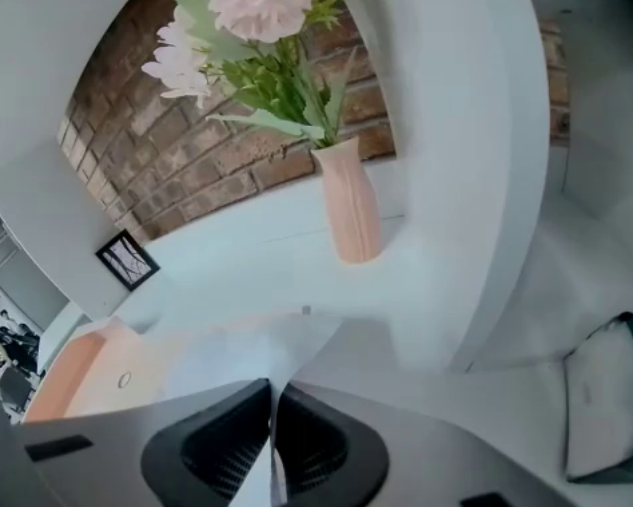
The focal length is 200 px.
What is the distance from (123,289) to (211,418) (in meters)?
0.62

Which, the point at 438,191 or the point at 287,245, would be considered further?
the point at 287,245

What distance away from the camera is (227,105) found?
0.29 m

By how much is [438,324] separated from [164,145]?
1.787 ft

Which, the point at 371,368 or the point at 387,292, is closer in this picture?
the point at 371,368

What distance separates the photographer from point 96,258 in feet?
1.12

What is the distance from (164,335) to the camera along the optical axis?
0.743ft

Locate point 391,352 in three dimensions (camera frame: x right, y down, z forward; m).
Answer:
(0.061, 0.074, 0.145)

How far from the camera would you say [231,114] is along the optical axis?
30.1cm

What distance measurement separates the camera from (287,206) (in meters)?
0.31

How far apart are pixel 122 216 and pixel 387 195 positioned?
75.3 cm

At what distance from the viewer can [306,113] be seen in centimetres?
14.2

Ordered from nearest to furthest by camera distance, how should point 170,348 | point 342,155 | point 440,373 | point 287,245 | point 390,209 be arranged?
point 440,373 < point 342,155 < point 170,348 < point 390,209 < point 287,245

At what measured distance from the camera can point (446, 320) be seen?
0.493ft

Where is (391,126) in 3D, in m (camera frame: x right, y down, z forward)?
(0.091, -0.147, 0.219)

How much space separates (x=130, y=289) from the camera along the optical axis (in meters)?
0.42

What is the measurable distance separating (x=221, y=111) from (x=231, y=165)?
0.10 metres

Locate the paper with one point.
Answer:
(225, 347)
